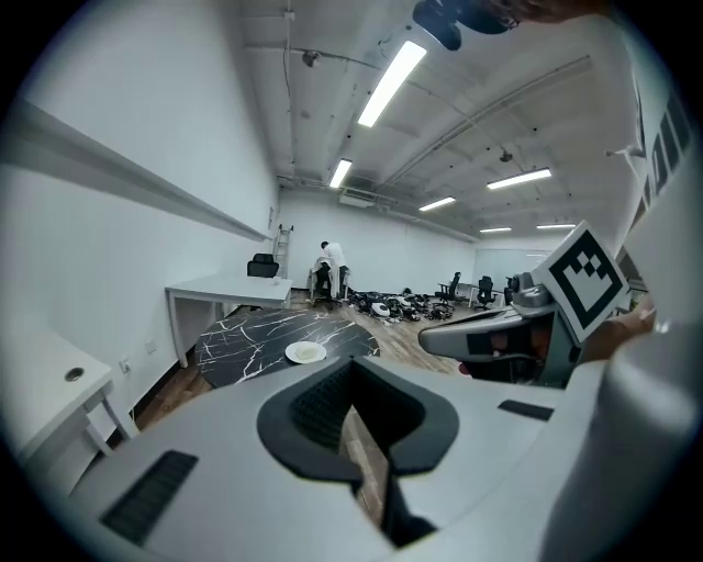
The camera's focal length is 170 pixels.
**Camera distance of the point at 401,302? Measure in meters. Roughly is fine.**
4.16 m

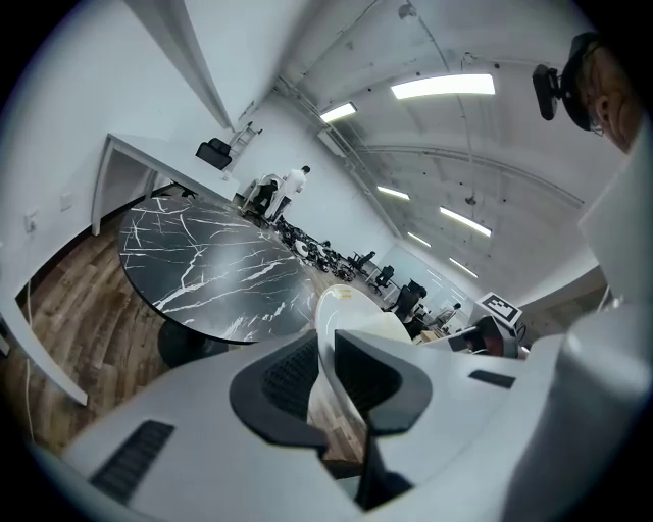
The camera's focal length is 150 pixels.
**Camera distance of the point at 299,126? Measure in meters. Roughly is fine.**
3.52 m

